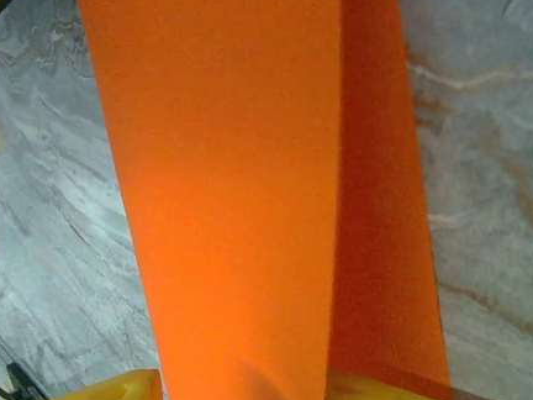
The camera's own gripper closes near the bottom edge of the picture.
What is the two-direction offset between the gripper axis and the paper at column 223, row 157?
0.1 cm to the left / 3.5 cm up

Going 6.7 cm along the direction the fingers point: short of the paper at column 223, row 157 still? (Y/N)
N

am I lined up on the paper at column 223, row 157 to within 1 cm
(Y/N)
N

